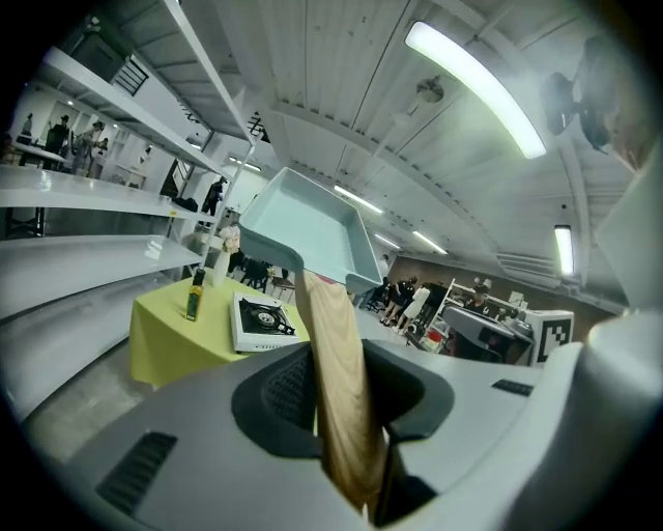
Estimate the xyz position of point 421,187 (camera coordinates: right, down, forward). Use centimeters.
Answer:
(134.6, -119.6, 207.6)

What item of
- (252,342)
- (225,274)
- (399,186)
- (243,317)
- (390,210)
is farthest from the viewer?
(390,210)

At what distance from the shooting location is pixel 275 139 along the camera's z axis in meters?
2.386

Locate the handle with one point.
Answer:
(337, 394)

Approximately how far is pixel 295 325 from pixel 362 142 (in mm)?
2370

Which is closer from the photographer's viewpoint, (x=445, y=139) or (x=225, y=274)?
(x=225, y=274)

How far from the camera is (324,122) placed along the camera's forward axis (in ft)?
5.700

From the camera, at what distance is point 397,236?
5164 millimetres

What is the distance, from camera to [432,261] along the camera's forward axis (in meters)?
4.844

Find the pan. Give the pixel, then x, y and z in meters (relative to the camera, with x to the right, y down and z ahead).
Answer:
(306, 233), at (-0.036, -0.041, 0.203)

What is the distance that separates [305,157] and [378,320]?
15.121 feet

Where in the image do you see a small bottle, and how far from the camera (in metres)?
(195,295), 0.441 metres

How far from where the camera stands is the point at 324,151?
2.678 metres

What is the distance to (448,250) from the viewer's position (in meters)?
4.444

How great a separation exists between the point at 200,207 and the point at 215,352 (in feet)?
6.046

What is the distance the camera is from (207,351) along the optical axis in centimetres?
39.6

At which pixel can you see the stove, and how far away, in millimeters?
(261, 322), 565 millimeters

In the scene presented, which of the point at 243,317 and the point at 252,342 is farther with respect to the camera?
the point at 243,317

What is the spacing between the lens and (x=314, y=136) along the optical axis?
228.6cm

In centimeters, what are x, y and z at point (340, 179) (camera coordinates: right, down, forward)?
(17.6, -214.7, 366.0)

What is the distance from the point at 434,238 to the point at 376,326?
10.124ft
